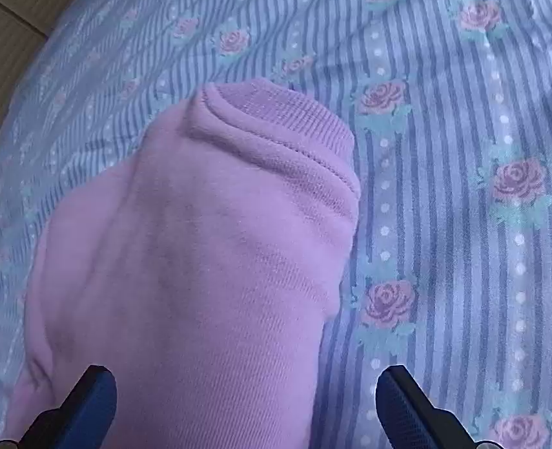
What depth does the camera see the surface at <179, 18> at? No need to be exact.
Approx. 0.30m.

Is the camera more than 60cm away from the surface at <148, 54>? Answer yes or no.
No.

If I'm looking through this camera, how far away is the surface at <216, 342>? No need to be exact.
Approx. 0.12m.

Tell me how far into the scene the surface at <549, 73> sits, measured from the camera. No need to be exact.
Approx. 0.12m.

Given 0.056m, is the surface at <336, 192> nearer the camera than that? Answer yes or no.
No.

